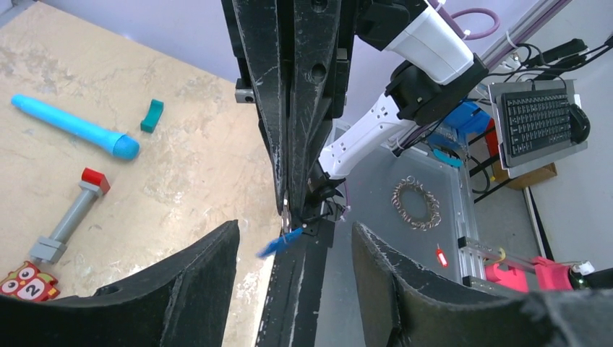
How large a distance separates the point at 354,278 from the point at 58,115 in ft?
2.26

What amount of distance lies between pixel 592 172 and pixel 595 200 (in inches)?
8.33

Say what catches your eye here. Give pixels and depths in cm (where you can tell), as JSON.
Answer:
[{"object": "blue tag", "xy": [282, 244]}, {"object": "owl block", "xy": [25, 282], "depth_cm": 46.6}]

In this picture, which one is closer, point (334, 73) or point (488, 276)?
point (334, 73)

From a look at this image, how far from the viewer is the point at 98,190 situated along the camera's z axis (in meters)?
0.55

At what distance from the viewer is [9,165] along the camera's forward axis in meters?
0.55

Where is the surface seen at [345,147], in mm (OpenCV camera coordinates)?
(64, -54, 591)

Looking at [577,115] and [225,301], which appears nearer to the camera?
[225,301]

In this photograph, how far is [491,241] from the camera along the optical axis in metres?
2.21

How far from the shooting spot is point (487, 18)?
637mm

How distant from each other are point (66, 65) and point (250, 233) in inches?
21.87

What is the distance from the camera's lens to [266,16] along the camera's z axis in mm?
150

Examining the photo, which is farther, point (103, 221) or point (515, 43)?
point (515, 43)

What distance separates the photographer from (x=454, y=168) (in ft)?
3.44

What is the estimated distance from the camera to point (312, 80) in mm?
163

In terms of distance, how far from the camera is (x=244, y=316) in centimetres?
58.0

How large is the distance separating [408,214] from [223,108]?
570 mm

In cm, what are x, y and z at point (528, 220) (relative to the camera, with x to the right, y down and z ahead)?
(176.8, 35.8, 250.9)
